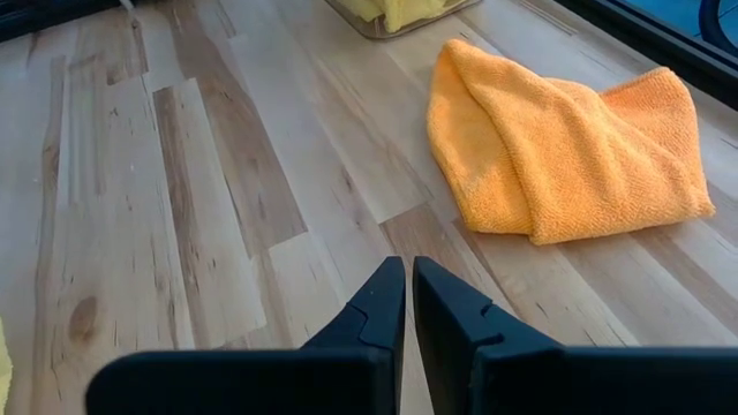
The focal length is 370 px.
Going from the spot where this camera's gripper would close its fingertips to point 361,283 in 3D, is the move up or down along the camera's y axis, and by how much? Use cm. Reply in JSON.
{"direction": "down", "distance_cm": 2.7}

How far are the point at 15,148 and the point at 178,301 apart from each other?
0.26 metres

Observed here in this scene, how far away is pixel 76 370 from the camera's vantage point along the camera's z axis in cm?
22.0

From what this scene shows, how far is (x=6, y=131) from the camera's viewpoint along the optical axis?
35.8 cm

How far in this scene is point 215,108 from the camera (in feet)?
1.13

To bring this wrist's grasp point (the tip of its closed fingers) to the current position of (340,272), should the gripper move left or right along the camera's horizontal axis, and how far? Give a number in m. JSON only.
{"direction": "left", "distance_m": 0.032}

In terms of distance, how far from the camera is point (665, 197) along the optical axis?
0.22m

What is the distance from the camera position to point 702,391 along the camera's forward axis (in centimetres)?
3.5

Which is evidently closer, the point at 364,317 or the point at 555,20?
the point at 364,317

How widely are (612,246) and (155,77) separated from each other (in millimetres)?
436

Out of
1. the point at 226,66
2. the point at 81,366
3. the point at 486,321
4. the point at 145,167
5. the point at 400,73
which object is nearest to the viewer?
the point at 486,321

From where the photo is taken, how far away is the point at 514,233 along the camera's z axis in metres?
0.24

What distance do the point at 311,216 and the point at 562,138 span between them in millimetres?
174

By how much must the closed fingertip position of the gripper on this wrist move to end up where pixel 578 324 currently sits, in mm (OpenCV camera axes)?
(102, 45, 96)

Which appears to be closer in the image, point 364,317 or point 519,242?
point 364,317

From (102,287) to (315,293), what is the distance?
0.15 m

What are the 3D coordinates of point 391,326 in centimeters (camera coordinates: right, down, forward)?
(0.3, 2.0, 6.5)

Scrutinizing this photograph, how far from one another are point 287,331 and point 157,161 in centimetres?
19.7

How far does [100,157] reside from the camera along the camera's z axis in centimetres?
32.4

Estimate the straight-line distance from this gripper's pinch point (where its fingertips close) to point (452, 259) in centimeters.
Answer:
13.2

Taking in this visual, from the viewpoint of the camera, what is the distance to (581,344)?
19.9cm

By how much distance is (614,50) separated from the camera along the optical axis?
33.1 cm

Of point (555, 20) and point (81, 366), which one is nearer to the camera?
point (81, 366)

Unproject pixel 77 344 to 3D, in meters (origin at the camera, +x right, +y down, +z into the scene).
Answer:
(-0.185, 0.083, 0.230)

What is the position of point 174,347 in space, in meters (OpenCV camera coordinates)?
(-0.120, 0.082, 0.222)

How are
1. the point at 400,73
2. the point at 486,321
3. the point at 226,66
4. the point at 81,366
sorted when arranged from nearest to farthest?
the point at 486,321, the point at 81,366, the point at 400,73, the point at 226,66

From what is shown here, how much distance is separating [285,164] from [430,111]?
12.3cm
